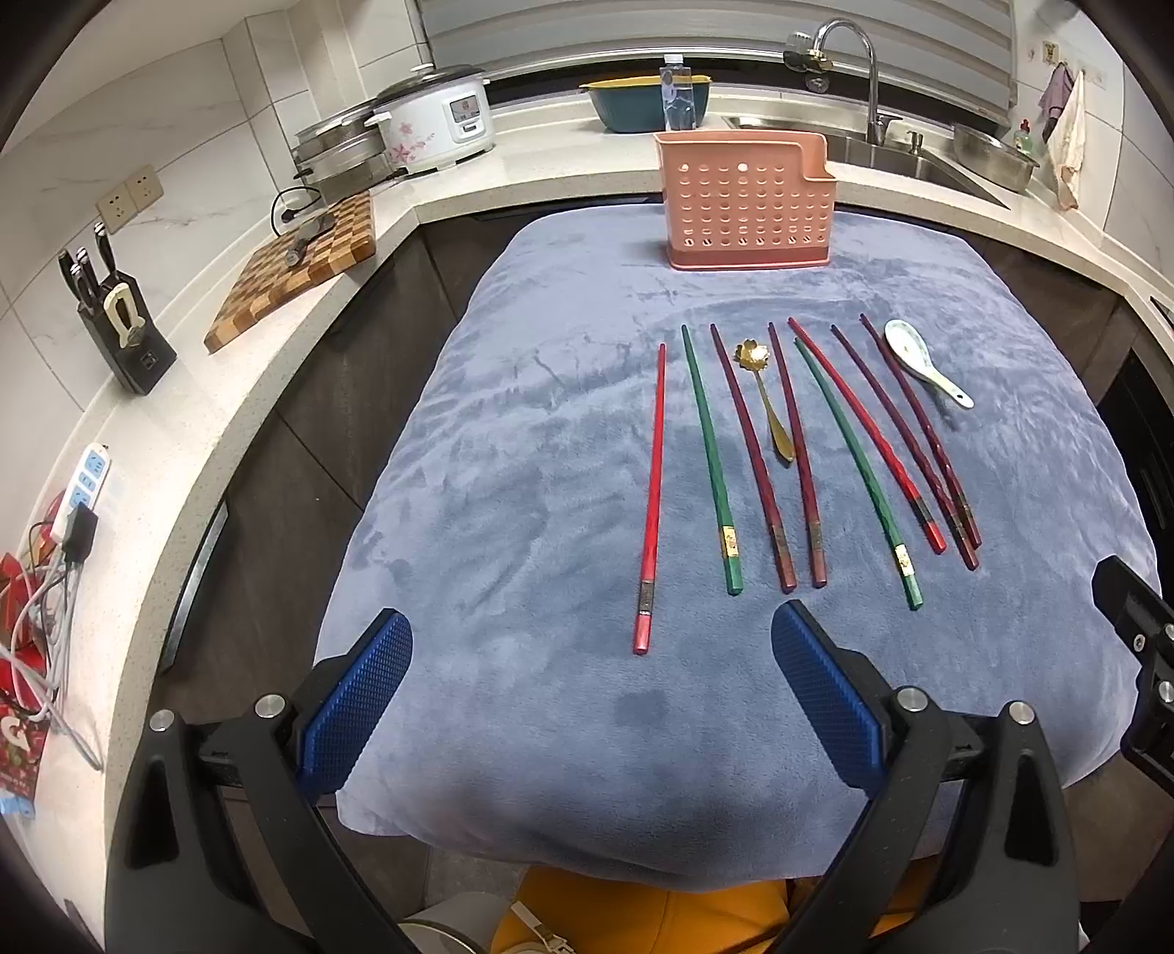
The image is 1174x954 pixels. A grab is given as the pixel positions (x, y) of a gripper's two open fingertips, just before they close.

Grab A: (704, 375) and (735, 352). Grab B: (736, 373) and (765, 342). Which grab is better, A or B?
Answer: B

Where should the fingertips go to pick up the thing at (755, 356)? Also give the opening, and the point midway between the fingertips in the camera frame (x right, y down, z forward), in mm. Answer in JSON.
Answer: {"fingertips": [[729, 375], [773, 342]], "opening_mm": 60, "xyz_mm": [130, -94, 333]}

